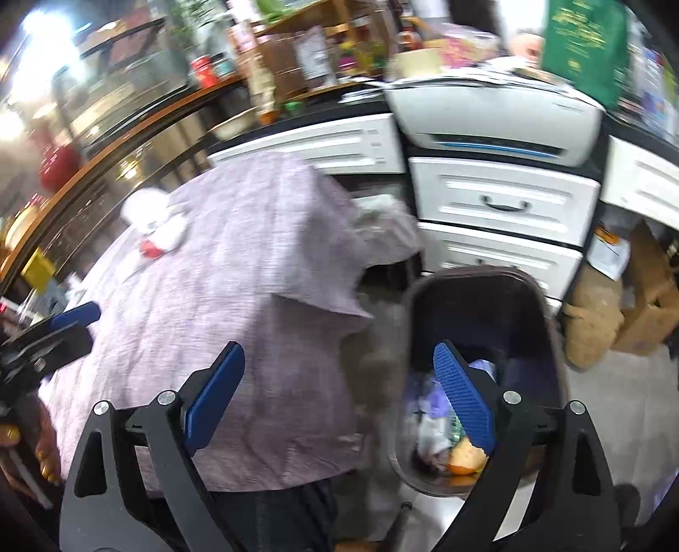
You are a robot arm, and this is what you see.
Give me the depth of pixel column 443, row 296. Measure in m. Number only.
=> 0.383
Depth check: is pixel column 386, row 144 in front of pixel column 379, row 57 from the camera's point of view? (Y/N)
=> Y.
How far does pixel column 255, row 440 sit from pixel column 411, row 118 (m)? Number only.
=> 0.562
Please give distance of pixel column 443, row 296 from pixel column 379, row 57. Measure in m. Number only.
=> 0.767
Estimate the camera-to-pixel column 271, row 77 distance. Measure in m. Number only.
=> 0.586
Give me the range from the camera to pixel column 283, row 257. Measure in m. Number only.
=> 0.221
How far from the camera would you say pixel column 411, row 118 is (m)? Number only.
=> 0.435
